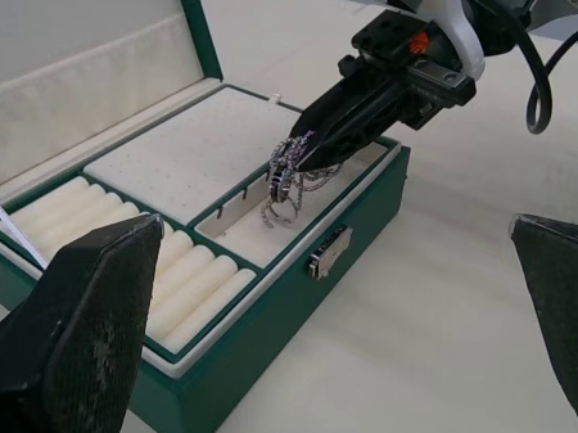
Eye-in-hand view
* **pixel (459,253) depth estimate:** 34.0 cm.
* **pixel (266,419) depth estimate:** 25.4 cm.
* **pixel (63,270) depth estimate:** 7.3 cm.
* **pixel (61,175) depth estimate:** 30.0 cm.
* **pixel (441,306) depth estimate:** 30.6 cm.
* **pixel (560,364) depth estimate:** 8.5 cm.
